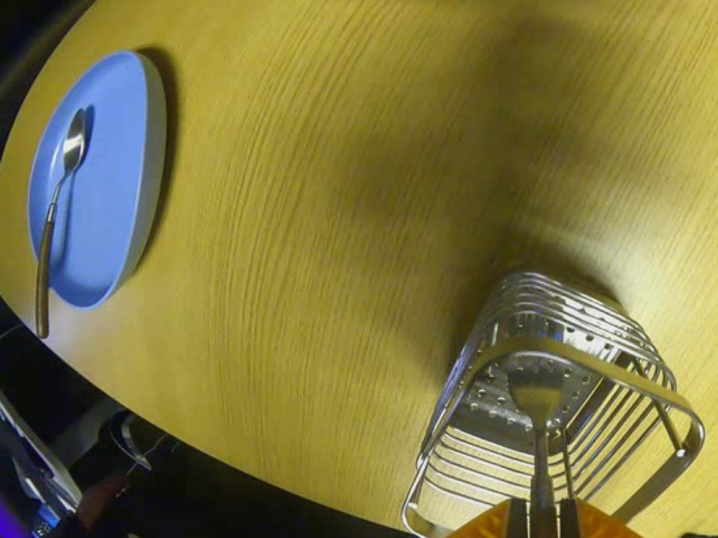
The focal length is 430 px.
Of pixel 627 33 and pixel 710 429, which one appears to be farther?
pixel 710 429

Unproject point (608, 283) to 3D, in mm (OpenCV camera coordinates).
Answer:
(114, 6, 173)

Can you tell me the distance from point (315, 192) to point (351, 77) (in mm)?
70

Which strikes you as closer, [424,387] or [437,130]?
[437,130]

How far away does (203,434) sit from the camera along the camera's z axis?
1.029 feet

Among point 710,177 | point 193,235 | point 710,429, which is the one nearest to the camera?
point 710,177

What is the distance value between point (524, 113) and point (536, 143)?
0.057 feet

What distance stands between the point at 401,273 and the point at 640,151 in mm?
131

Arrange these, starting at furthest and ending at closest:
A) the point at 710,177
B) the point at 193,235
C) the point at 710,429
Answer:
the point at 193,235 → the point at 710,429 → the point at 710,177

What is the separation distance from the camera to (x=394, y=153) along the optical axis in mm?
201

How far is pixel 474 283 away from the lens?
0.20m

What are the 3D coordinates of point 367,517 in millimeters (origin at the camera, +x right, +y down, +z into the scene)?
(-12, 208, 274)

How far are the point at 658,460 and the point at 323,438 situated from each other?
0.21 metres

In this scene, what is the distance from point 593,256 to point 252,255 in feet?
0.60

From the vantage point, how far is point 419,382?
0.22 m

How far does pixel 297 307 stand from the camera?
0.24 metres

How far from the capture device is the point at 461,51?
6.96 inches

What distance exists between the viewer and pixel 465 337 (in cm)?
20.8

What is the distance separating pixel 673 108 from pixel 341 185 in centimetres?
16.2

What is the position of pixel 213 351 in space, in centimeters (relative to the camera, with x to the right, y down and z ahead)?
(-10.4, 5.6, 27.9)

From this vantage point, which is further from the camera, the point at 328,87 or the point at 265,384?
the point at 265,384

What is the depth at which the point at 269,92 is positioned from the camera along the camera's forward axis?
8.75 inches

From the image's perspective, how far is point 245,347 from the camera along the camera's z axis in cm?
26.6
